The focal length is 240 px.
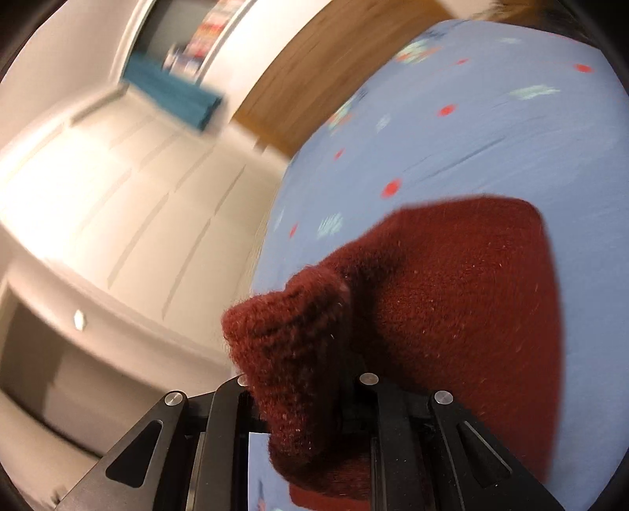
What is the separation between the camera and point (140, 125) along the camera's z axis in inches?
45.89

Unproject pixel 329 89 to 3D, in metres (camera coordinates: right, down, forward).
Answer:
(0.114, -1.060, 1.154)

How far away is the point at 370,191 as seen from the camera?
486mm

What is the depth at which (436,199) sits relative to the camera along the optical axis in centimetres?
31.9

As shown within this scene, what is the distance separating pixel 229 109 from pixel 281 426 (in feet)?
5.96

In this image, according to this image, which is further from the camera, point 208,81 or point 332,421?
point 208,81

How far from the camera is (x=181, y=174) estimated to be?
125.5 centimetres

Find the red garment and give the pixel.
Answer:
[451, 298]

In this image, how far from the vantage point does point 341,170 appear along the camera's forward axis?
67.8cm

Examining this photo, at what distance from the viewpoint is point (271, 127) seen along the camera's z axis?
140.5 centimetres

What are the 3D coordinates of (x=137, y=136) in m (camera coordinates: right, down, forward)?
(-1.144, -0.876, 1.129)

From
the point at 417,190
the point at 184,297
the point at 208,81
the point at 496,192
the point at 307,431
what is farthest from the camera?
the point at 208,81

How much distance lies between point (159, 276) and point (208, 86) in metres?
1.31

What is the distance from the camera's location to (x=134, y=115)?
1.16 meters

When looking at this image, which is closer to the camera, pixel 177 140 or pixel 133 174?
pixel 133 174

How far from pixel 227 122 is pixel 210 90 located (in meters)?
0.29

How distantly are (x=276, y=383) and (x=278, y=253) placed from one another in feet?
2.33

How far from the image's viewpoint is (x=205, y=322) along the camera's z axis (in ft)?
3.48
